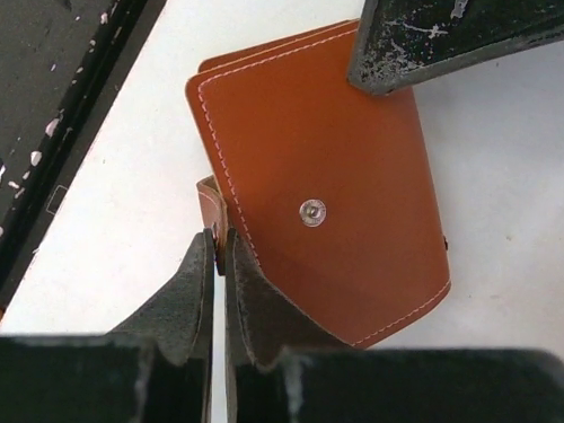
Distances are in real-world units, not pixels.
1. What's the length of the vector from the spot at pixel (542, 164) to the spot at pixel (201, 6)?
14.6 centimeters
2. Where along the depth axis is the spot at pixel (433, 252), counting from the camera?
17.8 centimeters
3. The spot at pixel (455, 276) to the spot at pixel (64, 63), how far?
17.4 centimeters
